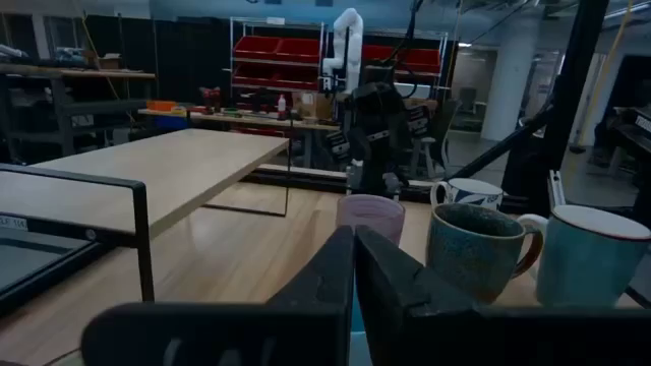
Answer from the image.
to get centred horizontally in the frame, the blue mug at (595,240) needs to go left.
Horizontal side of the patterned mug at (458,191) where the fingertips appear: left
